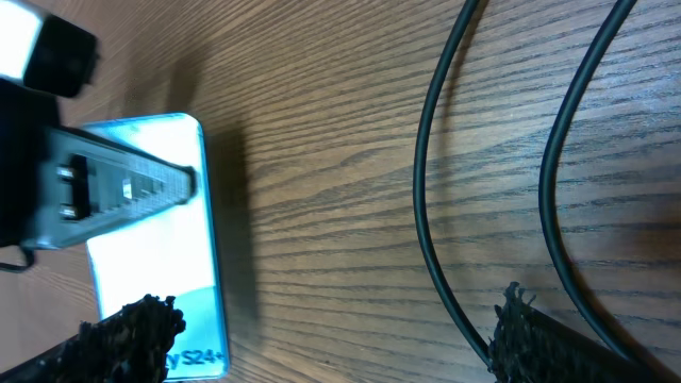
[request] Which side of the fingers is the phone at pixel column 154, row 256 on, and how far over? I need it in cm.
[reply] left 10.7
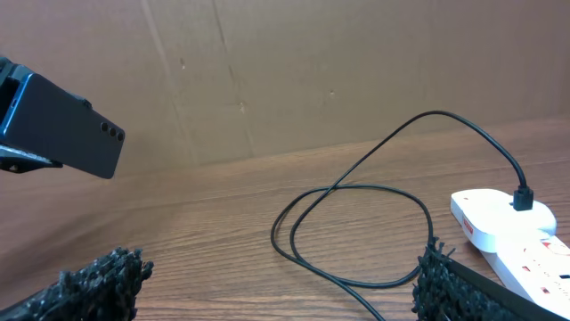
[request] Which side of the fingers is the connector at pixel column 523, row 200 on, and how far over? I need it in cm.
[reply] right 22.3
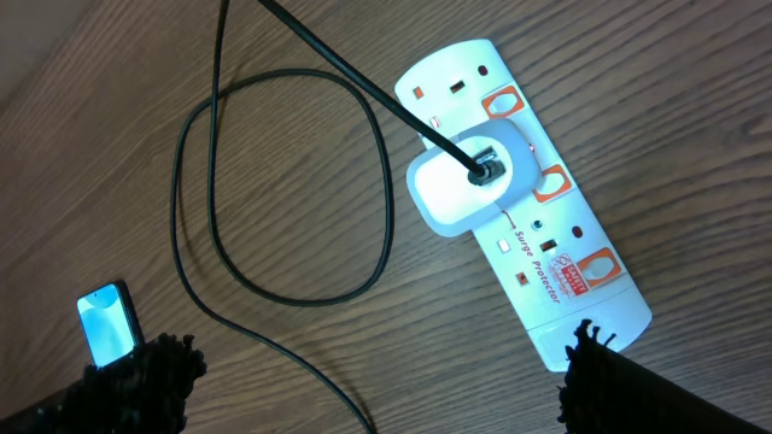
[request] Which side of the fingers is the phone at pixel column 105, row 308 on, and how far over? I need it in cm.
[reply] left 28.6
